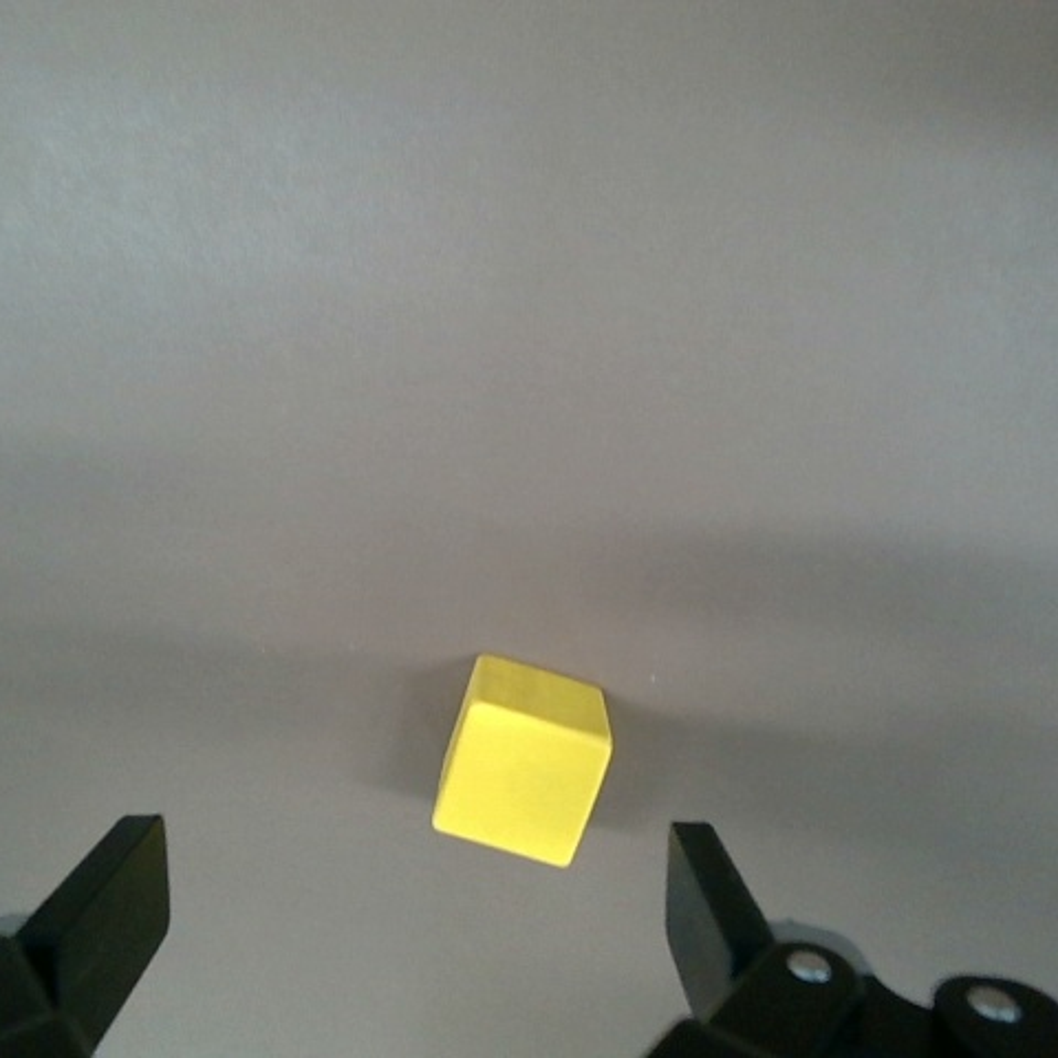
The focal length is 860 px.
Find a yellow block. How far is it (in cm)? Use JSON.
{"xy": [532, 739], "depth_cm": 28.1}
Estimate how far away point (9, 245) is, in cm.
30.8
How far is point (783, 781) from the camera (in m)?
0.327
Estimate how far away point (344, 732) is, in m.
0.338
